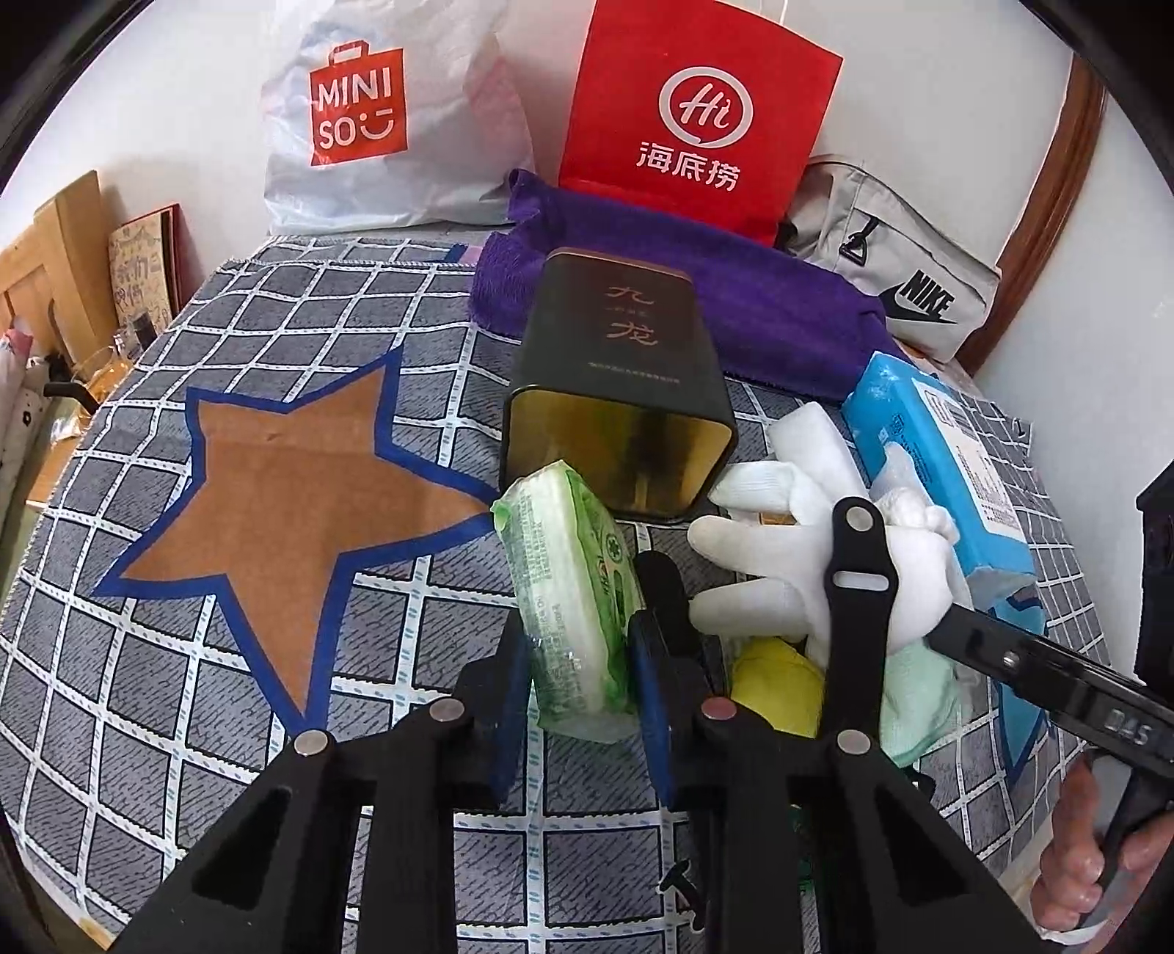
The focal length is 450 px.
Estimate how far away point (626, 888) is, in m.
0.104
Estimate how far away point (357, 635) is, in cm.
13.5
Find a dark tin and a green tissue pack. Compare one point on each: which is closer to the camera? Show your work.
Dark tin: at (624, 382), depth ≈ 14.2 cm
Green tissue pack: at (569, 580), depth ≈ 11.0 cm
Comparison: 11.0 < 14.2
Closer: green tissue pack
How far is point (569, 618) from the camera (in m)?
0.107
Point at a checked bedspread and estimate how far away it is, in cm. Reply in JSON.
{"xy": [221, 698], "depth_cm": 10.9}
